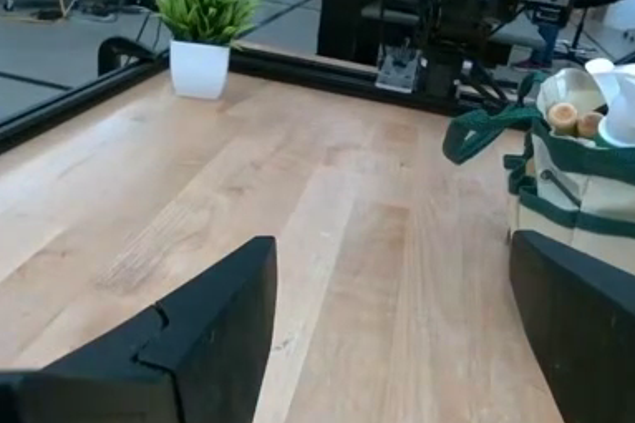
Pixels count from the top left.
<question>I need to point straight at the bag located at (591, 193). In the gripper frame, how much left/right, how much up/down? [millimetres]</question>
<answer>Right by 123 millimetres and down by 59 millimetres.</answer>
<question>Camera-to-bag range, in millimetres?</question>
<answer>283 millimetres.</answer>
